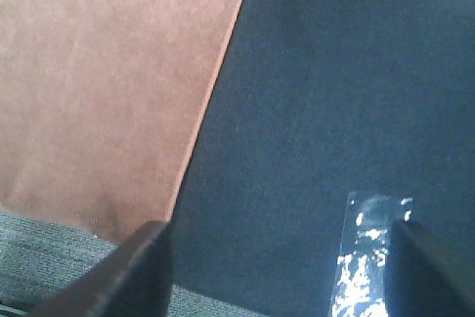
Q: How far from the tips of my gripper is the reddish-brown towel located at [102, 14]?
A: Approximately 326 mm.
